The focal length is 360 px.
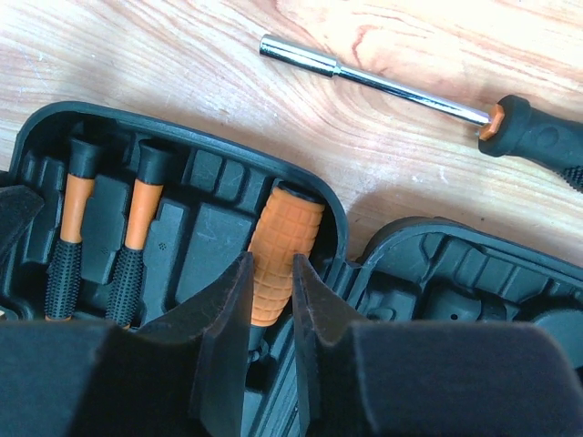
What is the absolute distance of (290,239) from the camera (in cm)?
14.5

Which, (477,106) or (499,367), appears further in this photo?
(477,106)

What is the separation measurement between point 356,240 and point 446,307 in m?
0.051

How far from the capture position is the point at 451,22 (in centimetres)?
14.9

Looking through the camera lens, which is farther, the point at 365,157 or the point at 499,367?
the point at 365,157

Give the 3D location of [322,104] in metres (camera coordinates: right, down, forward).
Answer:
(0.015, -0.051, 0.161)

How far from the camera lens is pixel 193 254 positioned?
6.54 inches

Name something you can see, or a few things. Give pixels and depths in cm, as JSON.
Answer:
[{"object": "nut driver", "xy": [410, 90], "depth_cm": 15.1}, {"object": "counter", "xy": [137, 64], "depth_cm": 16.1}, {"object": "orange ribbed handle", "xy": [287, 246], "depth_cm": 14.6}, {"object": "black tool case", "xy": [204, 232], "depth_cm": 16.3}]

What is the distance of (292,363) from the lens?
0.540 ft

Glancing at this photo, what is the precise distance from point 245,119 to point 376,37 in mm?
68

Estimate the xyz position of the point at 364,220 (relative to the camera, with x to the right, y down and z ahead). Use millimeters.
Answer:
(37, 2, 175)

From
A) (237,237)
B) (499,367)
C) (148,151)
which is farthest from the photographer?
(237,237)

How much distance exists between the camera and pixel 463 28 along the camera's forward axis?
149mm

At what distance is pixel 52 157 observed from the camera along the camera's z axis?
149mm

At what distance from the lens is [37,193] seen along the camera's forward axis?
15.4cm

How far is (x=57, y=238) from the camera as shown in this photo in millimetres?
162

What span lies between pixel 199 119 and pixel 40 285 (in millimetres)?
115
